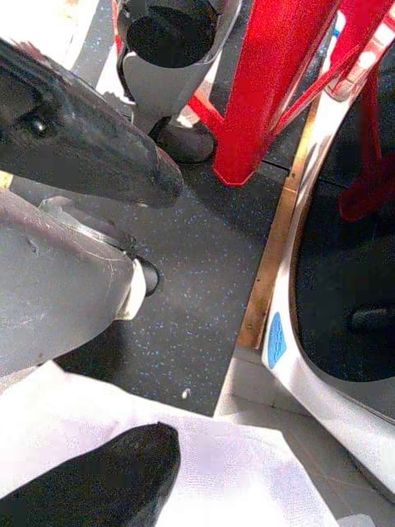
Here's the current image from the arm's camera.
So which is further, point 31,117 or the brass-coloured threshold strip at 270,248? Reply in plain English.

Probably the brass-coloured threshold strip at 270,248.

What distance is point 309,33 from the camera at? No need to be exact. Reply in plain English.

Approximately 334 millimetres.

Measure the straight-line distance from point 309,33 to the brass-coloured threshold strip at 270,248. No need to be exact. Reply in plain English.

roughly 413 millimetres

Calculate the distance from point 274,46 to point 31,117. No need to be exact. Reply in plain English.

Close to 380 millimetres.

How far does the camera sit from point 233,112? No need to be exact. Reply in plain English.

It's roughly 469 millimetres from the lens.

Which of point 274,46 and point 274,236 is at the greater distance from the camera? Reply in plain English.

Point 274,236 lies farther out.

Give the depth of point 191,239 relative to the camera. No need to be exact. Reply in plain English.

625 millimetres or so.

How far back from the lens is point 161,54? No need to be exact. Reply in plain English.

Roughly 300 millimetres from the viewpoint.

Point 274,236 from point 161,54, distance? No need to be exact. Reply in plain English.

About 459 millimetres.

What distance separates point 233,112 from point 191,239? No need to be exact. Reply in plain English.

I'd say 239 millimetres.

